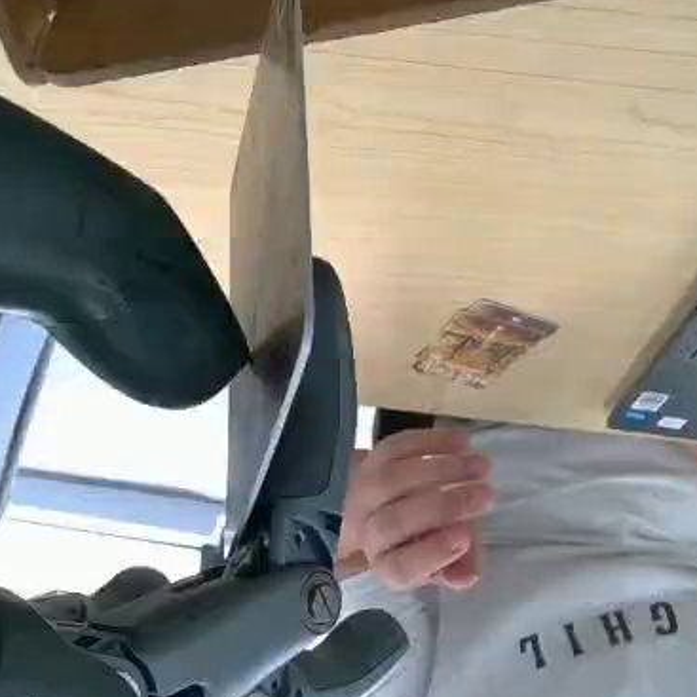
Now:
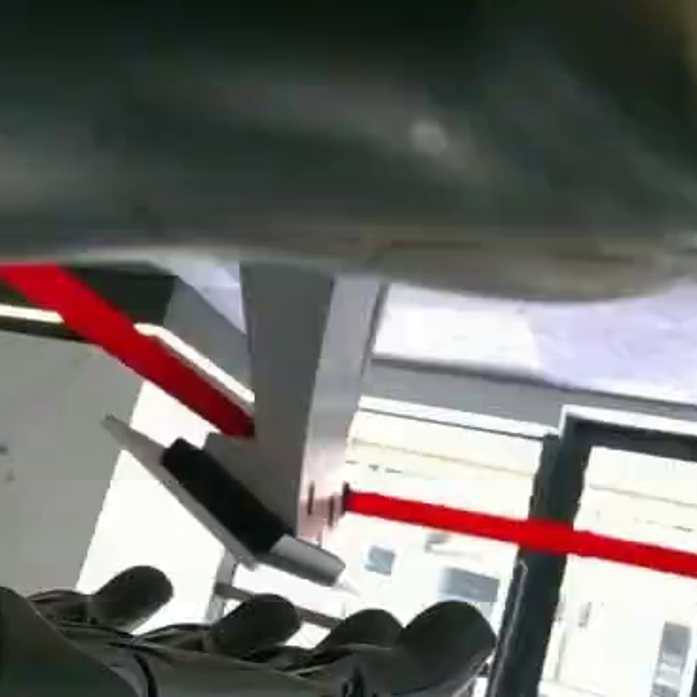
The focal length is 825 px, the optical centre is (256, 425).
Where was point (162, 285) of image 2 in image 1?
out of view
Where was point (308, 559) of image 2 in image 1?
out of view
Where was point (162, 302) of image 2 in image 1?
out of view
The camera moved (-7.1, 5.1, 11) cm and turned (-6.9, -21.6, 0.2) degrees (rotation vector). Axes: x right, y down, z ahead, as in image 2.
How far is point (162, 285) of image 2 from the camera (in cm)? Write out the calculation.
In image 1: out of view, so can't triangulate
Depth ~ 338.8 cm
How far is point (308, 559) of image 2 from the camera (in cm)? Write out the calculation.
In image 1: out of view, so can't triangulate
Depth ~ 116.7 cm
